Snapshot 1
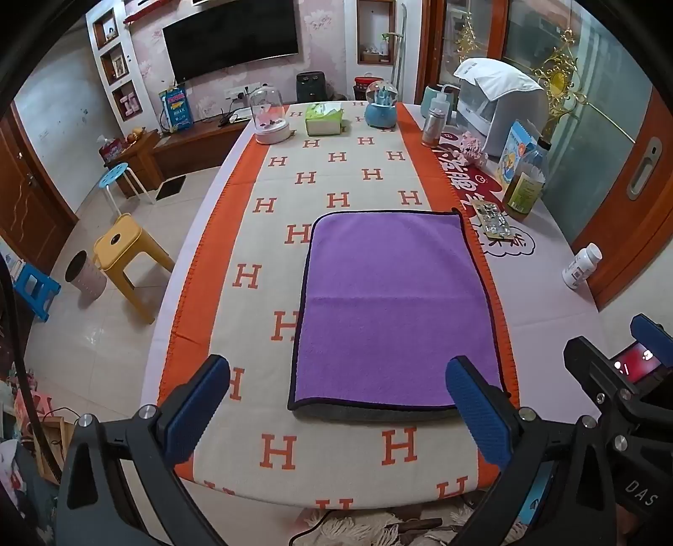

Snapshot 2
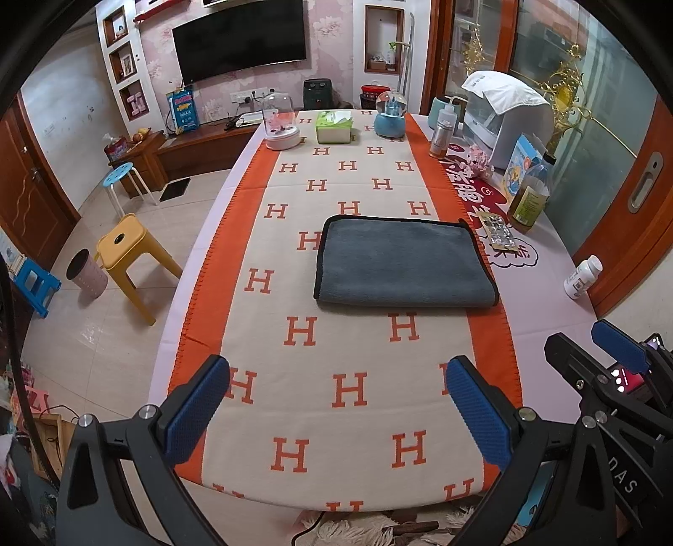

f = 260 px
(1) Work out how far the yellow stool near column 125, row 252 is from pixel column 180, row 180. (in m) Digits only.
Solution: 1.405
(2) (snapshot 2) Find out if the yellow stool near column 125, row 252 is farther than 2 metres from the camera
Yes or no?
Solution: no
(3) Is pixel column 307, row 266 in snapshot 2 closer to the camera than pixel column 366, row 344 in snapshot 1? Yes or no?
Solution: no
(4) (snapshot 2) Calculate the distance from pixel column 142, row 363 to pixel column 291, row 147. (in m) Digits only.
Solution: 1.299
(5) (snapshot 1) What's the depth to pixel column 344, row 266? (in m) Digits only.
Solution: 0.404
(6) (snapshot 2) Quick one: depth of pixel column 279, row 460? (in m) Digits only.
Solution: 0.265
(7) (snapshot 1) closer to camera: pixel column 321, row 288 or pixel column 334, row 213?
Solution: pixel column 321, row 288
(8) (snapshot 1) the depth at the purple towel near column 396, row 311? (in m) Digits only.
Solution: 0.361
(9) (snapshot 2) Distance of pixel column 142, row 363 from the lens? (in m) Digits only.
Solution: 1.071
